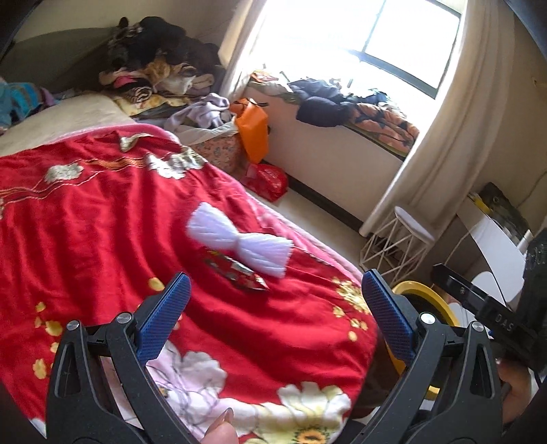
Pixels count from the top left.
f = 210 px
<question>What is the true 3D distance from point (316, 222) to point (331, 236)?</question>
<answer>0.15 metres.</answer>
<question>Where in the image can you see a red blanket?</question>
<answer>(102, 222)</answer>
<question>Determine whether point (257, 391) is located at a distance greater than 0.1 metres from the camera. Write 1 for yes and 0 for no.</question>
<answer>1</answer>
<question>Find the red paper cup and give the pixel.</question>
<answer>Not in the image.</answer>
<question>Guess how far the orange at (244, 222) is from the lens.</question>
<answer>Can't see any orange.</answer>
